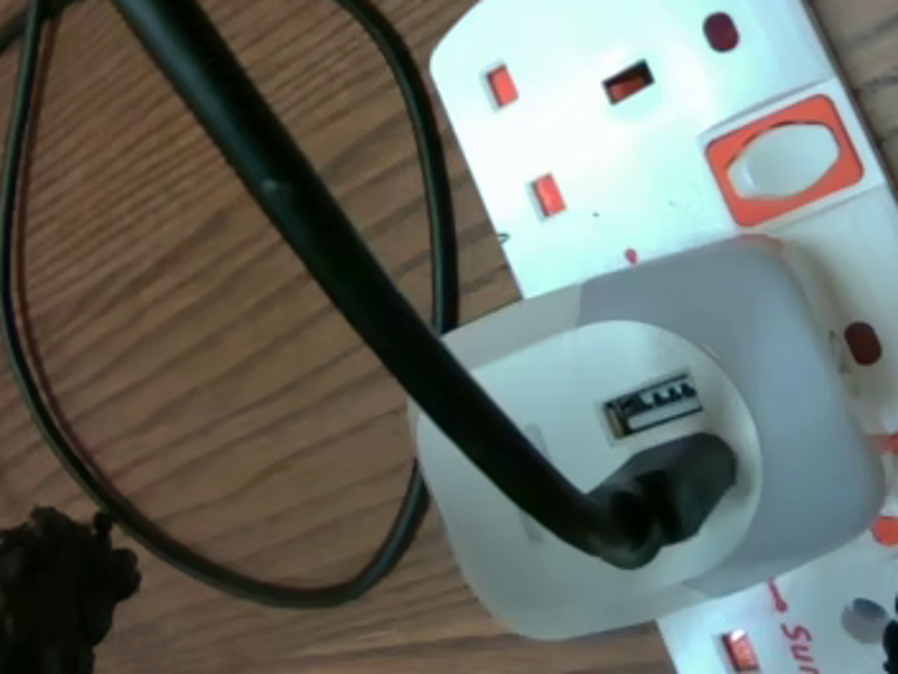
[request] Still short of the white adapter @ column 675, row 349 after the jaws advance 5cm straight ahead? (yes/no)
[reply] No
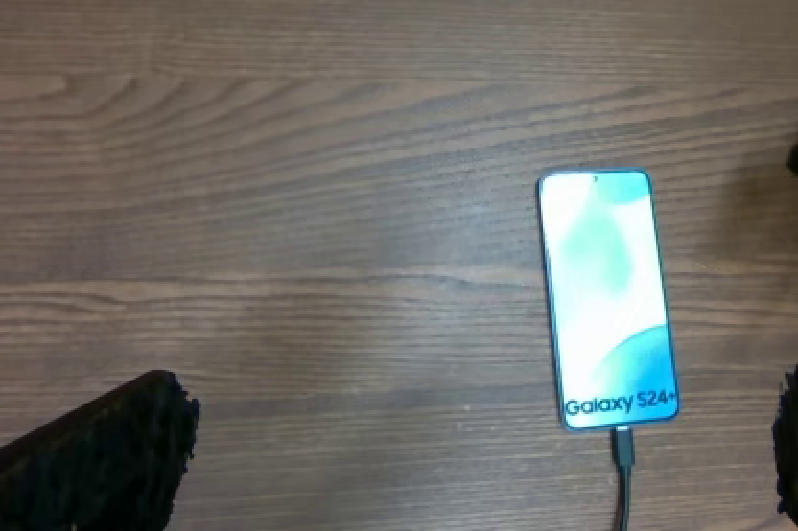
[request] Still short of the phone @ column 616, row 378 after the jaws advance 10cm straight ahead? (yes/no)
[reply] Yes
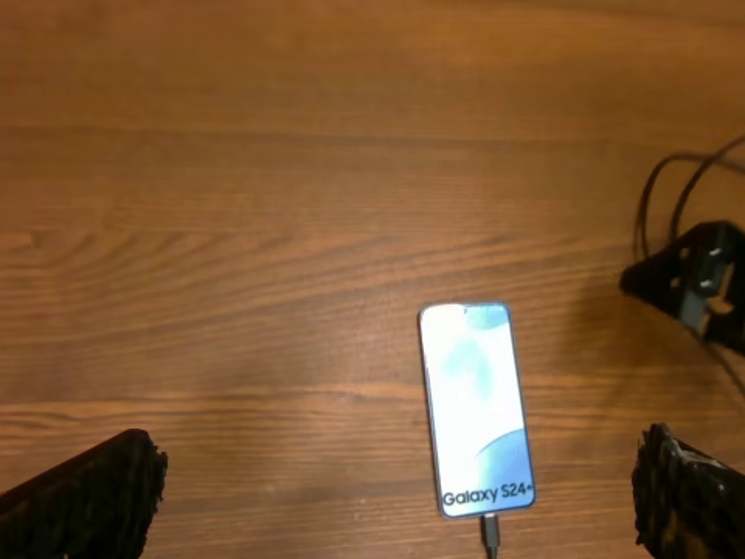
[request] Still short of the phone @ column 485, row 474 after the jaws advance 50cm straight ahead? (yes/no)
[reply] No
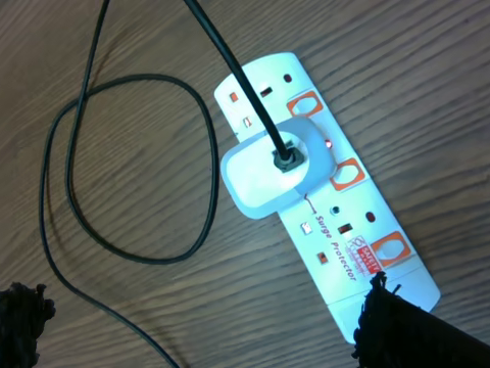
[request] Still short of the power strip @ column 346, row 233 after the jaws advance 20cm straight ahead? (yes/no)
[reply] No
